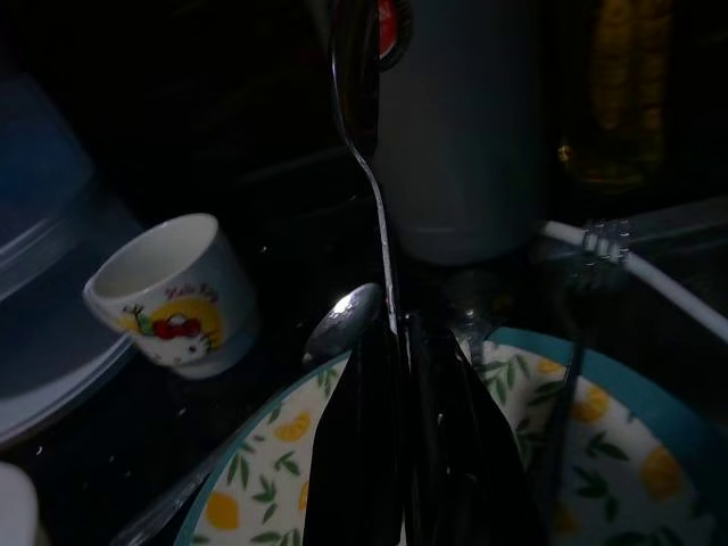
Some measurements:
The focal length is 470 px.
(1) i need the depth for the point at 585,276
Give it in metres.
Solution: 0.300 m.
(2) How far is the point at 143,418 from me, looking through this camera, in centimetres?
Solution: 30.1 cm.
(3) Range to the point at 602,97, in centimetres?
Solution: 29.5 cm.
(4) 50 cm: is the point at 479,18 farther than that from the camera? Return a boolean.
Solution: False
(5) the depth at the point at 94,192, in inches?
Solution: 13.2 in.
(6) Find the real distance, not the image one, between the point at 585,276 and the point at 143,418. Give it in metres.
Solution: 0.305 m.
